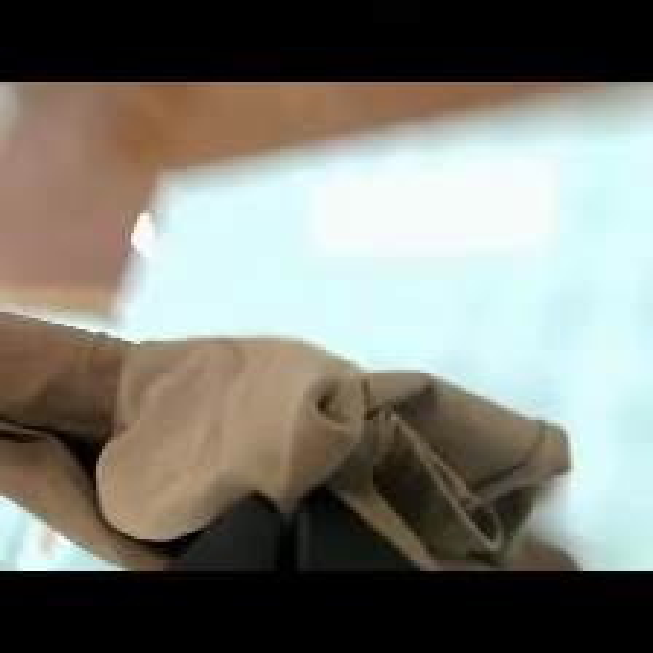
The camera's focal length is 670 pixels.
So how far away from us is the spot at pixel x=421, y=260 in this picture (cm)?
~59.9 centimetres

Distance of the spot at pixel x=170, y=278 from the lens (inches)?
~33.0 inches

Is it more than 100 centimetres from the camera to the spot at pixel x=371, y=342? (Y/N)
N

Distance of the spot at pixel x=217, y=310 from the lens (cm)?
~75.6 centimetres

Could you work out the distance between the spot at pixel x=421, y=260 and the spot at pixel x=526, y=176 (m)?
~0.109 metres

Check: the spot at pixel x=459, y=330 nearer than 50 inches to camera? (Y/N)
Y

